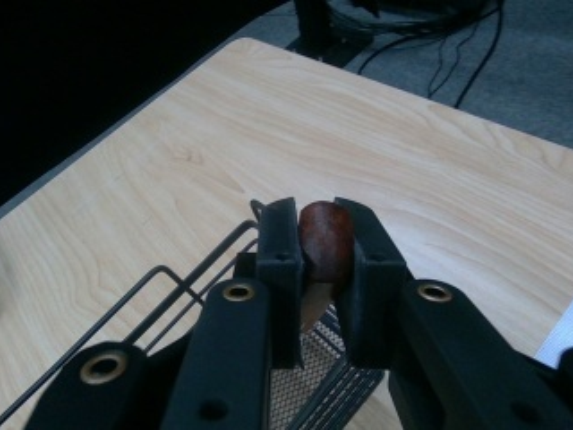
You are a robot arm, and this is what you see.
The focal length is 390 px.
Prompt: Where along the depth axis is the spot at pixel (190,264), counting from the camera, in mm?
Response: 351 millimeters

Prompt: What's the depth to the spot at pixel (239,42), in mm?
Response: 557 millimeters

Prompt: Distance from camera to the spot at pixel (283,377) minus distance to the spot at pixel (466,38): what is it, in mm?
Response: -1103 millimeters

